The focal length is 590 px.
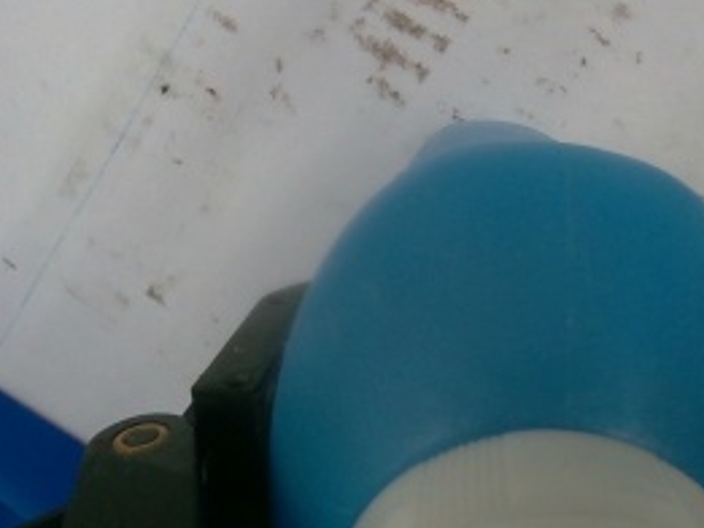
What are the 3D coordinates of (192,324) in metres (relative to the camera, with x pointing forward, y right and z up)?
(0.242, -0.062, -0.025)

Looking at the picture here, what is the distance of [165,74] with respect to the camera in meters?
0.225

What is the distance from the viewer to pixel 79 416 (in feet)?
0.851

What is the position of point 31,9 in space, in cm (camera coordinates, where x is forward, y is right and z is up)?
(22.8, -11.4, 9.1)

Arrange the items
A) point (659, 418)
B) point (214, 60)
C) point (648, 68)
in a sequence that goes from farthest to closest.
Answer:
point (214, 60) > point (648, 68) > point (659, 418)

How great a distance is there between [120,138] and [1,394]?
0.403ft

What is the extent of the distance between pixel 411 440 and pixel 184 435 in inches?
1.14

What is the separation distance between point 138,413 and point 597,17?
235 mm

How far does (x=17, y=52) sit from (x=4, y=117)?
0.024 metres

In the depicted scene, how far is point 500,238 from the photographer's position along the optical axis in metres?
0.072

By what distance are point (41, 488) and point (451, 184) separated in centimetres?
22.5

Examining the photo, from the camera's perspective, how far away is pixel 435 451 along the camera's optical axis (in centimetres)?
6.3

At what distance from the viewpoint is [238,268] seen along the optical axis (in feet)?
0.770

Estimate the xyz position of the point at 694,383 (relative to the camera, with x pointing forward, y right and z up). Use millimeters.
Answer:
(65, 41, -14)

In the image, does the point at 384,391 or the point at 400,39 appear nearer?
the point at 384,391

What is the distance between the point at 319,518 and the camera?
0.230 ft

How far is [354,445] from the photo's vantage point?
2.70 inches

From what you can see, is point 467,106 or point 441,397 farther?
point 467,106

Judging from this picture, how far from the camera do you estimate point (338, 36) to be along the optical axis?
212 mm

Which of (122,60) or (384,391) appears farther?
(122,60)

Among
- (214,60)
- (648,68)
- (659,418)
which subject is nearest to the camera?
(659,418)

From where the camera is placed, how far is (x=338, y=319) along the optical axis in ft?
0.251

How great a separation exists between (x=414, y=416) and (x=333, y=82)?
0.561 ft
